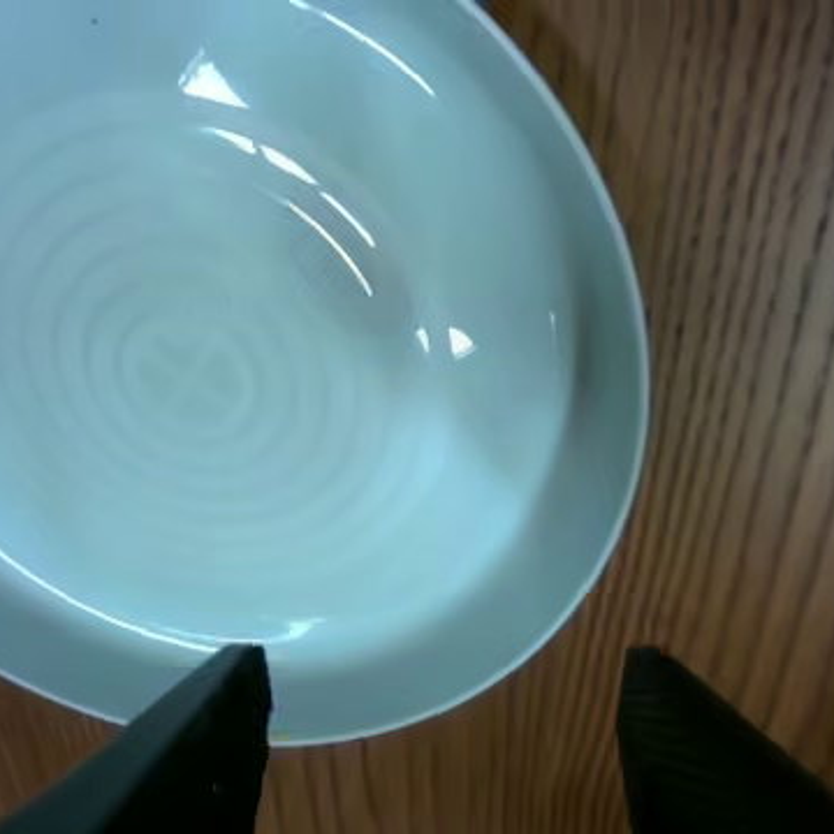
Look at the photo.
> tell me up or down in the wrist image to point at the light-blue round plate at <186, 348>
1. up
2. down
1
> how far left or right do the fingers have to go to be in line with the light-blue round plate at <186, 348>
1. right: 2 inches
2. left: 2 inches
2
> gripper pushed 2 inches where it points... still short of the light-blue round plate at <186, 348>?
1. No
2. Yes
2
